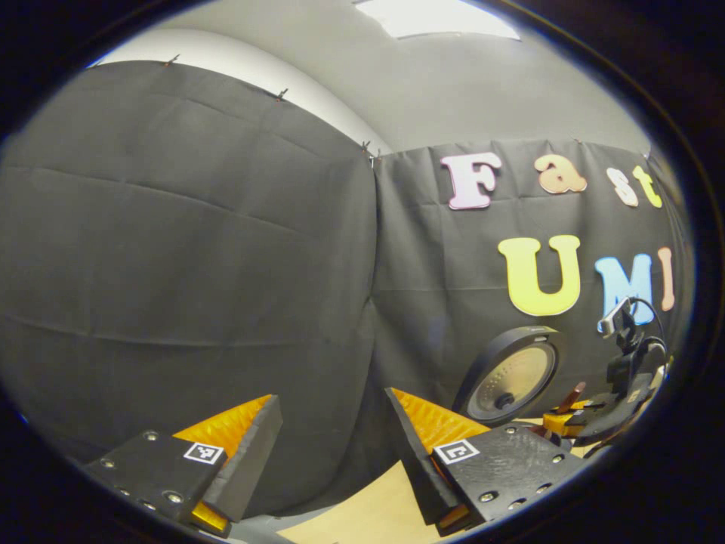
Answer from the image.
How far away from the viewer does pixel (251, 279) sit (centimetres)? 61.3cm
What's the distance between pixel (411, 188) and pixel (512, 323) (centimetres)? 85.7cm
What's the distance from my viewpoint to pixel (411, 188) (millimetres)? 1161mm
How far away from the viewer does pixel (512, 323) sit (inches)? 30.3in
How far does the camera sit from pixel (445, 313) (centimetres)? 92.1cm
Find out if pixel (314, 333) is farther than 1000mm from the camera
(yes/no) no
